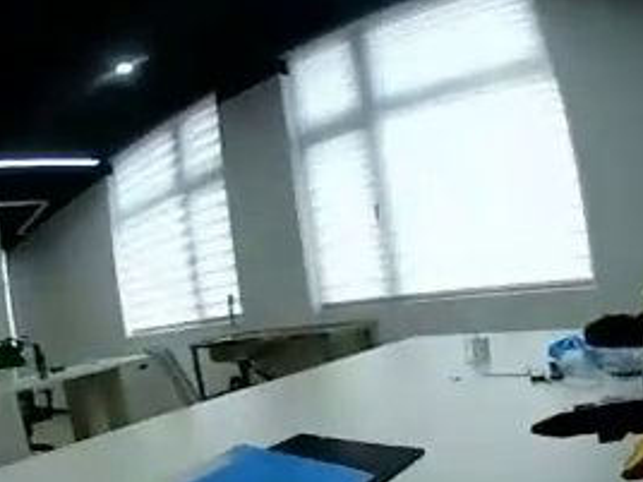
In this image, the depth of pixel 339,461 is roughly 2.2 feet.
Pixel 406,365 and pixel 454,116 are 5.4 feet apart.
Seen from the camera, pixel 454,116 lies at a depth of 8.7 feet.
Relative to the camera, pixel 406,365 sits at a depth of 4.9 feet.
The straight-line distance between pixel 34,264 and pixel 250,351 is 16.4 feet.
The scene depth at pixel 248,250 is 11.9 feet.
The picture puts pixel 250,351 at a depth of 10.4 feet.
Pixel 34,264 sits 21.4 feet from the camera.
